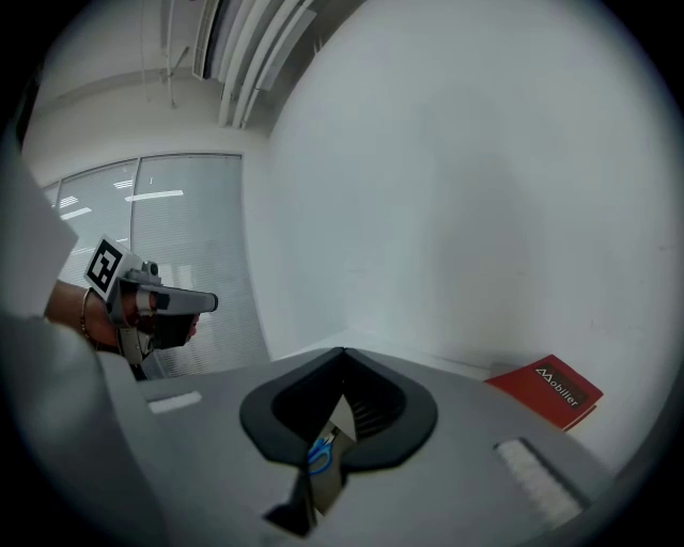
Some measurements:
Pixel (214, 171) is less than 300 centimetres from camera, true? (Y/N) Answer: Y
Which has the larger distance to the camera, pixel (301, 290) or pixel (262, 218)? Answer: Pixel (262, 218) is deeper.
Along the viewing direction, how far away is pixel (313, 238)? Answer: It's about 88.9 centimetres away.
the depth at pixel (215, 231)? Answer: Pixel (215, 231) sits about 118.8 centimetres away.
I need the actual distance from pixel (262, 218) to pixel (313, 238), not the on-screen one. Answer: Looks like 86.2 centimetres.
camera to pixel (392, 256) distance pls Answer: Pixel (392, 256) sits about 52.5 centimetres away.
depth of pixel (301, 301) Answer: 115.9 centimetres or so.
Taking depth into account, what's the distance between pixel (301, 290) and pixel (215, 231)? Answer: approx 97.4 centimetres
